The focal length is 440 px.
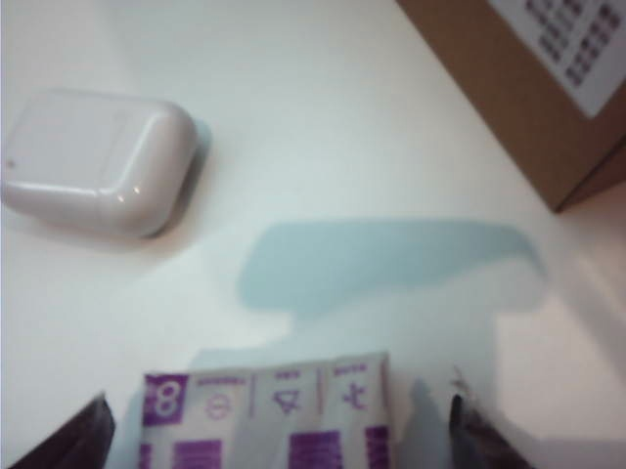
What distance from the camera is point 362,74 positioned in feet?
0.491

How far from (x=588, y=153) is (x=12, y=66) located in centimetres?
19.2

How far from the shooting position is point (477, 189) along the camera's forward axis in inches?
5.16

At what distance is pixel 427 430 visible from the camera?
0.357ft

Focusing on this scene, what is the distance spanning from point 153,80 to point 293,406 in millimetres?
126

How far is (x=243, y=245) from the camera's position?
0.131 meters

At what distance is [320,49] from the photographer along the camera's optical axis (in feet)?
0.509

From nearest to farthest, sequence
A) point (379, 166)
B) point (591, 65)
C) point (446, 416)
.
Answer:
1. point (591, 65)
2. point (446, 416)
3. point (379, 166)

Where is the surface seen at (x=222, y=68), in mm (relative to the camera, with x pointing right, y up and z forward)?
(-35, 58, 156)

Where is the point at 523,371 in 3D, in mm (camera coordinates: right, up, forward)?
(51, -34, 112)

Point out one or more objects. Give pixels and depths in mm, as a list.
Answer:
- small white case [96, 162]: 121 mm

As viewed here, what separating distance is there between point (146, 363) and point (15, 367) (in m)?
0.038

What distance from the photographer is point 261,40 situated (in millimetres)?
159

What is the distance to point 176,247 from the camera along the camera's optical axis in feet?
0.435

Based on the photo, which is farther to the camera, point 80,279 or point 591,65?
point 80,279

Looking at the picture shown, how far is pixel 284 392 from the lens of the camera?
0.278 feet

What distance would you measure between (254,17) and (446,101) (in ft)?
0.253

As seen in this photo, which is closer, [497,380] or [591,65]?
[591,65]
